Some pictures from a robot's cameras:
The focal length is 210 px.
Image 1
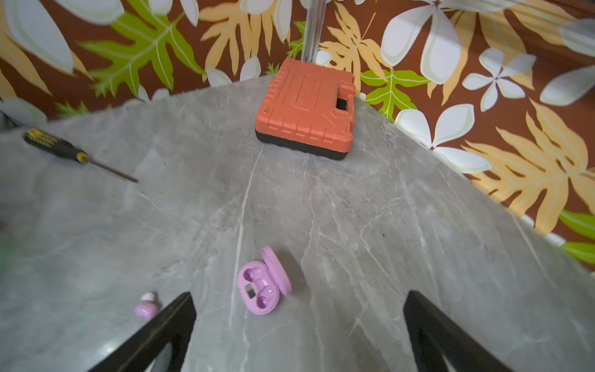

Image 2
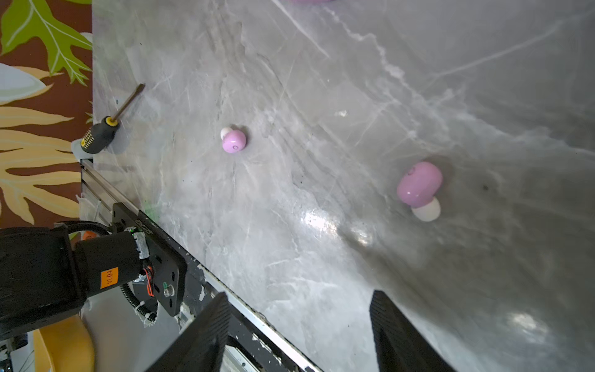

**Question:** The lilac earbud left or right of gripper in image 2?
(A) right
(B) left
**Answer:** A

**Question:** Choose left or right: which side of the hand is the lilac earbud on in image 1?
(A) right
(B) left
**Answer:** B

